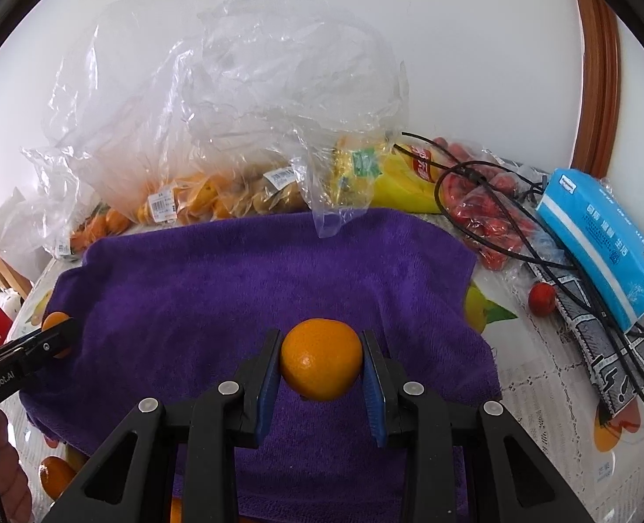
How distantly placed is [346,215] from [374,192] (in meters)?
0.055

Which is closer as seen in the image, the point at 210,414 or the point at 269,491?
the point at 210,414

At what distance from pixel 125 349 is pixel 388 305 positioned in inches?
8.27

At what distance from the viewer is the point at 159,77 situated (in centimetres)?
15.1

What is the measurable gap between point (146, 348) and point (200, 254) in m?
0.101

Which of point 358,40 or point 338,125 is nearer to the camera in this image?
point 358,40

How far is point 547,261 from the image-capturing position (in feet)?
0.534

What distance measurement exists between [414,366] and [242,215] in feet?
0.725

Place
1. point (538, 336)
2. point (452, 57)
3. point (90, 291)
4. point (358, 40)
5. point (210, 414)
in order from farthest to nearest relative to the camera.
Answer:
point (452, 57)
point (90, 291)
point (538, 336)
point (358, 40)
point (210, 414)

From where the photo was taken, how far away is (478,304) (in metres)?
0.173

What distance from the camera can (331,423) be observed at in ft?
0.419

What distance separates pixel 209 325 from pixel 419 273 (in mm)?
152

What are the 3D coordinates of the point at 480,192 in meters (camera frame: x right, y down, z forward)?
(0.148, -0.065, 0.216)

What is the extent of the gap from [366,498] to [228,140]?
0.288m

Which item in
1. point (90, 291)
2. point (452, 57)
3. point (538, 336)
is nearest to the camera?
point (538, 336)

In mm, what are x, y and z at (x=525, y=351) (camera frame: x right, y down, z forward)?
(141, 61, 140)

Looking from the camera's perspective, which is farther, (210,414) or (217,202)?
(217,202)

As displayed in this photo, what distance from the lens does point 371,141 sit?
0.202 meters

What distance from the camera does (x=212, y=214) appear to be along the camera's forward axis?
0.923ft

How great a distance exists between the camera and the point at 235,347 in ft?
0.557

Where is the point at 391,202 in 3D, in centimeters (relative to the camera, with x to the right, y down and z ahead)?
(6.6, -5.7, 24.8)

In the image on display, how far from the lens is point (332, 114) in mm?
186

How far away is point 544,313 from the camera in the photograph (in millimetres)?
155
